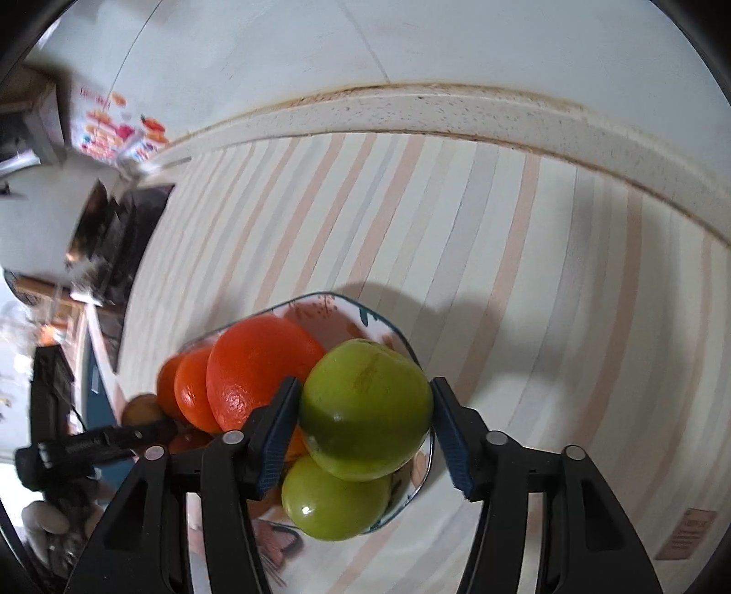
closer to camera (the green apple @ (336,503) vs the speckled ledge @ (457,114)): The green apple.
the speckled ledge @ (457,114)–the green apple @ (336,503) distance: 252mm.
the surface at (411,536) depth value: 143mm.
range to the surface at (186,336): 283mm.
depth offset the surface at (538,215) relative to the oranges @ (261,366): 26mm.
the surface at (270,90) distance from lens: 208mm.
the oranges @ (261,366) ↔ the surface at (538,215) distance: 186mm.
